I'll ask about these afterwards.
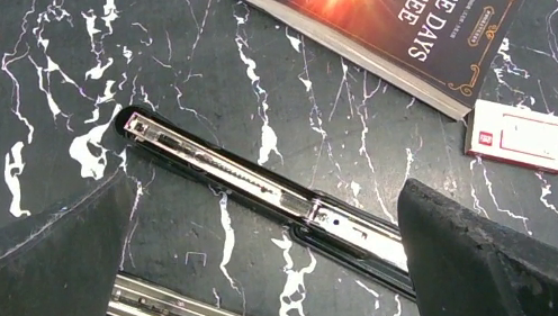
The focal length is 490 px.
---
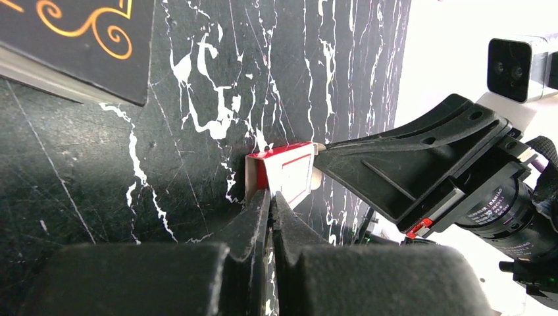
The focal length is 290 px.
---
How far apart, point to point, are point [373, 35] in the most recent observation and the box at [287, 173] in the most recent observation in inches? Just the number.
9.4
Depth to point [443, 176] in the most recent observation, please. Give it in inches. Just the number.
7.5
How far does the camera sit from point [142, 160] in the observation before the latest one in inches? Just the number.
13.4
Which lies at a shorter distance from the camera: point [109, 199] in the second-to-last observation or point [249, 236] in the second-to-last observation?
point [109, 199] in the second-to-last observation
